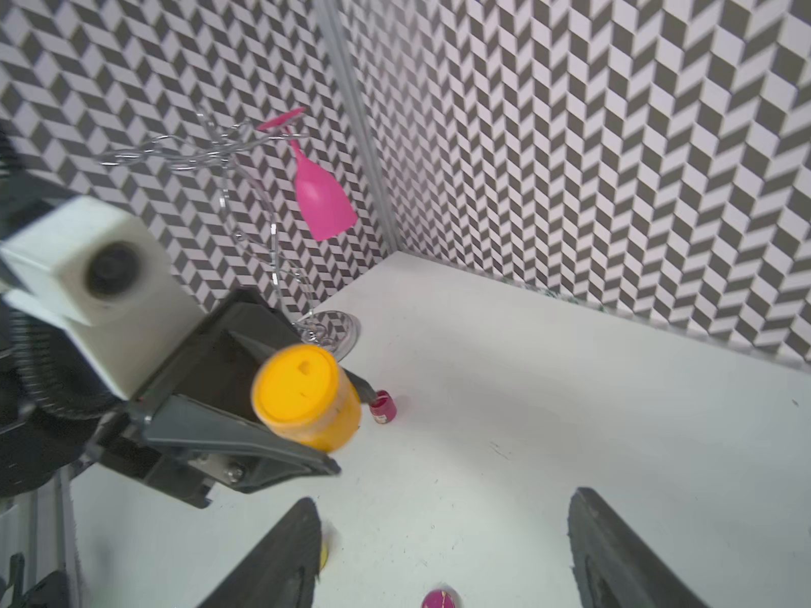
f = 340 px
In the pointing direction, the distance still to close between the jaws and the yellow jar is 38 mm.
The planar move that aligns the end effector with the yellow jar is 49 mm left and 7 mm up.
